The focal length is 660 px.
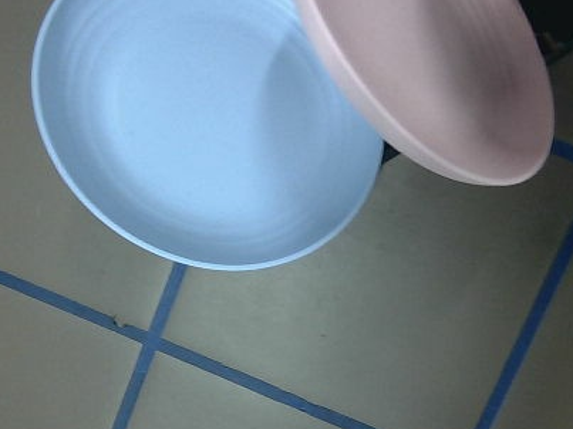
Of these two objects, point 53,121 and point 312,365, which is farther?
point 312,365

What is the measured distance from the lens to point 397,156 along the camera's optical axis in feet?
1.42

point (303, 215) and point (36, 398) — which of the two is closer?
point (303, 215)

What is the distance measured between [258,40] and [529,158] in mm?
189

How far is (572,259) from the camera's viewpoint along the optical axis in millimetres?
429

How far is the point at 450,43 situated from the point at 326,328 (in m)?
0.20

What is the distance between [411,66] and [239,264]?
15.6 cm

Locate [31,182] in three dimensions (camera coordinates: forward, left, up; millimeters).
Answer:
(462, 175, 22)

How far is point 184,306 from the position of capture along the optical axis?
0.46 metres

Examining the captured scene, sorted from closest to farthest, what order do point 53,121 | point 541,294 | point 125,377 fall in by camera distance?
point 53,121
point 541,294
point 125,377

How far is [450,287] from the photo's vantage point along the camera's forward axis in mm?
440

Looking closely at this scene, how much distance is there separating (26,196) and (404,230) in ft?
0.86

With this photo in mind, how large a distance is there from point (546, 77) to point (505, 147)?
6.0 centimetres

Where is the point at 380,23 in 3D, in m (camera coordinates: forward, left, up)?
(0.353, -0.051, 0.103)

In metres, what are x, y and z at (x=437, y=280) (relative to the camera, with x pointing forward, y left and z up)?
(0.441, -0.102, -0.045)

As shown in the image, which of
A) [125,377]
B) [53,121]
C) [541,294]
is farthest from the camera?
[125,377]

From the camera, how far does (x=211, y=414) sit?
1.539 ft

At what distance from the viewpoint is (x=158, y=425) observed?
474 mm

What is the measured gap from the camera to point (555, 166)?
423mm

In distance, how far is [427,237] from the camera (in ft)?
1.44

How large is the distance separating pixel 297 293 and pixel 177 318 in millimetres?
87

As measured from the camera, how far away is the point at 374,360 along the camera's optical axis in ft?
1.48

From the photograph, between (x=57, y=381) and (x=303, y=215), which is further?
(x=57, y=381)
